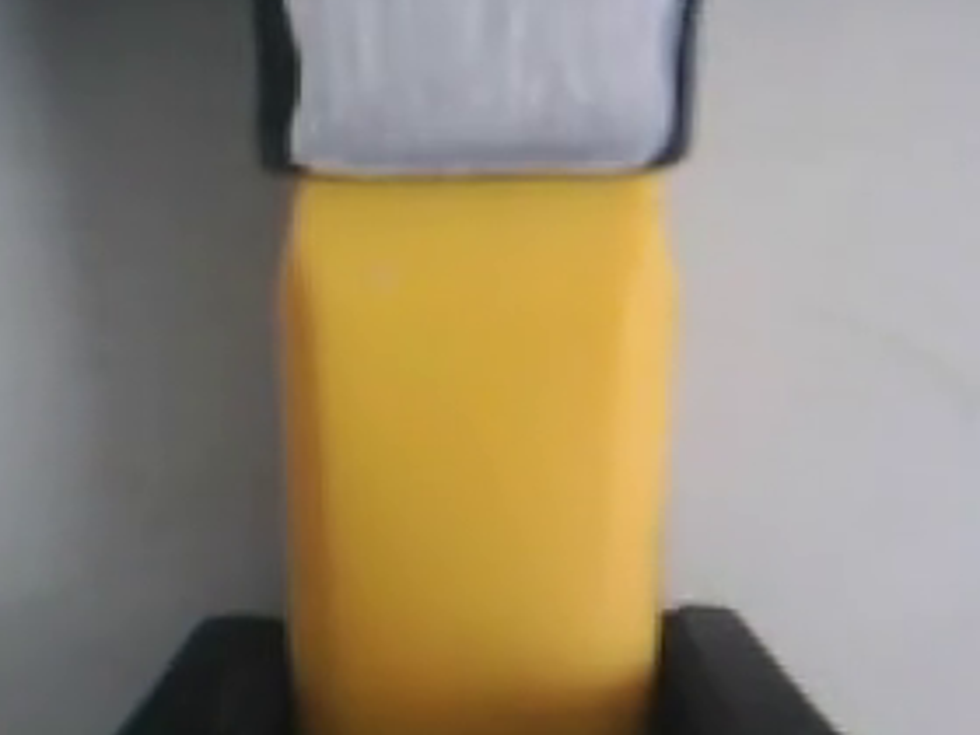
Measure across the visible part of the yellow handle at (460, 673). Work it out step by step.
Real span ≈ 2.0 cm
Opposite edges: (299, 673), (649, 673)
Span in pixels = 649 - 299 = 350 px
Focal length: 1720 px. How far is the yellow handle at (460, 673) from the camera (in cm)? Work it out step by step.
Depth = focal length · real span / span in pixels = 1720 · 2.0 / 350 = 9.8 cm
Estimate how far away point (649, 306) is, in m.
0.10
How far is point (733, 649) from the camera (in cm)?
10.9
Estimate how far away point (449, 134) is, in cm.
9.4
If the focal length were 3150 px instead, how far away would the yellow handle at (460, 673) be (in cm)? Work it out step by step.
Depth = focal length · real span / span in pixels = 3150 · 2.0 / 350 = 18.0 cm
